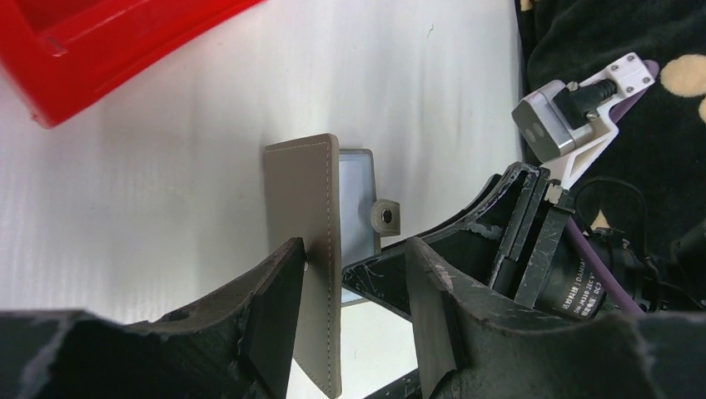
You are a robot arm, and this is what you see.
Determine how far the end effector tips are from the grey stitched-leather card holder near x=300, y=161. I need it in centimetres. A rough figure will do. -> approx. 4 cm
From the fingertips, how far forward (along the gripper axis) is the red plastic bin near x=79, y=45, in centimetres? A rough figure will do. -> approx. 2 cm
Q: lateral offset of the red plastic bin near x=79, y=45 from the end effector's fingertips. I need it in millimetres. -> 78 mm left
